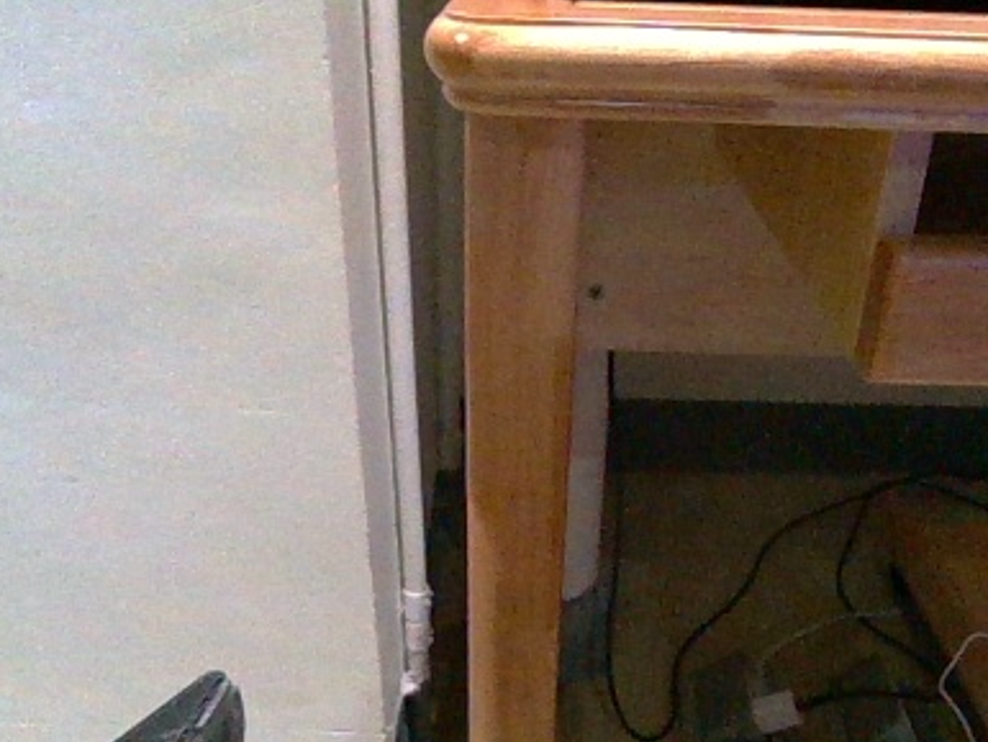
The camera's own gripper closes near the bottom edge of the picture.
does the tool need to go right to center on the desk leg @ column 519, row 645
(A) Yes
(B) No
B
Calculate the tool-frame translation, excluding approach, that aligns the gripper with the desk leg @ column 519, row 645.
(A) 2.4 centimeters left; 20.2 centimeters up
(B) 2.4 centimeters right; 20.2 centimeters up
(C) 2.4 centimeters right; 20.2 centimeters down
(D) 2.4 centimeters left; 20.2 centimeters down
D
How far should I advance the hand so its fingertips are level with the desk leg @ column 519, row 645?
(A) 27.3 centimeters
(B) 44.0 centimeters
A
